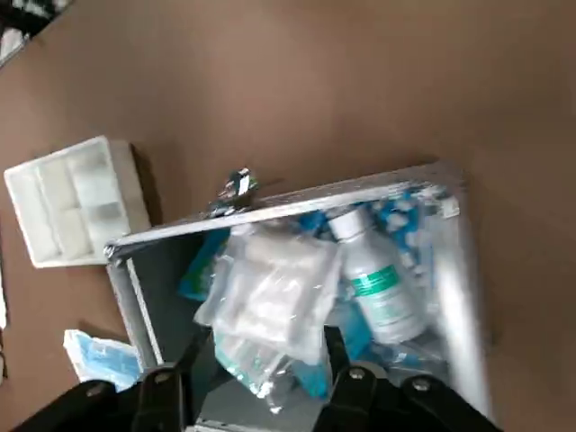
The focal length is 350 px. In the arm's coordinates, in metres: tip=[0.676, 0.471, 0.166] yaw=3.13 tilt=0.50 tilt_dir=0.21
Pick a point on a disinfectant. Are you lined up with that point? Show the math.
Disinfectant: pixel (379, 288)
Spot straight below the gripper: (349, 263)
Gap right in the image ≈ 0.022 m
Gap up in the image ≈ -0.014 m
Image right, in the arm's axes = (cos(yaw), sin(yaw)) = (cos(3.13), sin(3.13)) = (-1.000, 0.012)
Image up, in the arm's axes = (-sin(yaw), cos(yaw)) = (-0.012, -1.000)
Move = gap right * image right + gap up * image up = 0.022 * (-1.000, 0.012) + (-0.014) * (-0.012, -1.000) = (-0.022, 0.014) m
Goal = tip + move = (0.676, 0.471) + (-0.022, 0.014) = (0.654, 0.485) m
Distance to move = sqrt((-0.022)^2 + 0.014^2) = 0.026 m
Lined up (within 0.02 m)? 0.026 >= 0.02, so no
